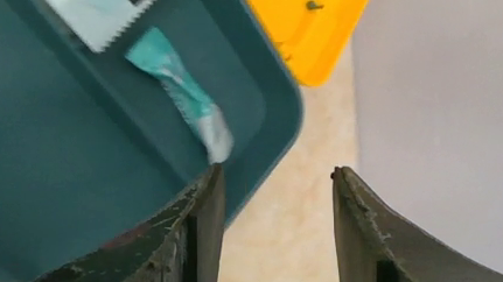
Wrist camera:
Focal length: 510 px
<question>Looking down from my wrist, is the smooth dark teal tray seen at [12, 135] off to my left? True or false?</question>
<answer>True.</answer>
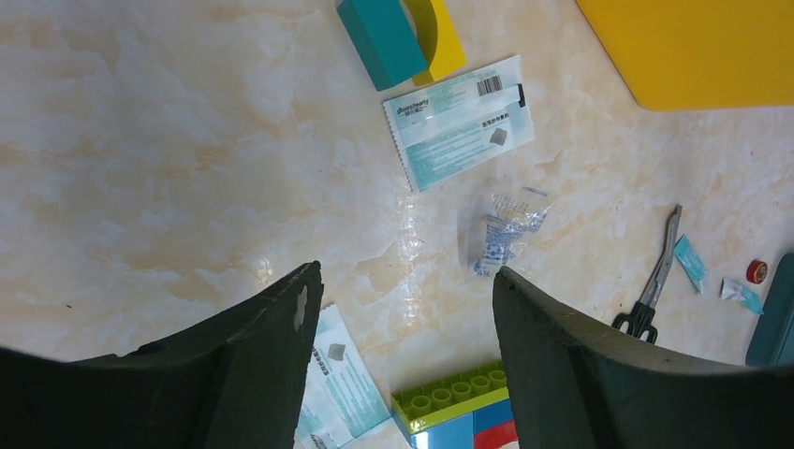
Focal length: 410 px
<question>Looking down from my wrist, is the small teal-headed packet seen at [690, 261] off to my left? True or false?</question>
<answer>False.</answer>
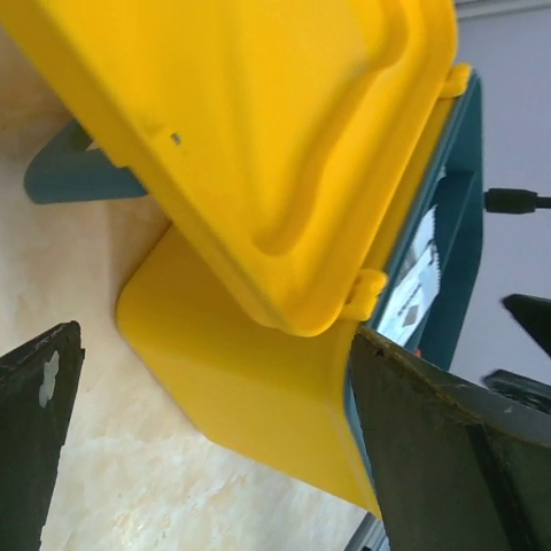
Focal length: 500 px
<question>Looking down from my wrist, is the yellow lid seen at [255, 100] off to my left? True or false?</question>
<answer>False.</answer>
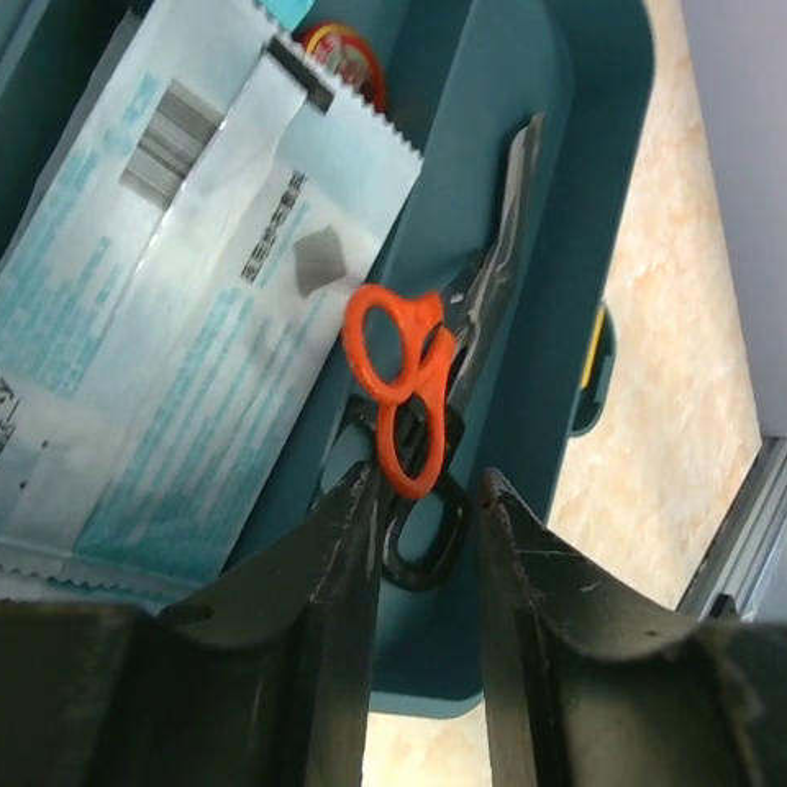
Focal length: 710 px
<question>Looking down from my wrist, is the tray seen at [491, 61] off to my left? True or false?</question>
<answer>False.</answer>
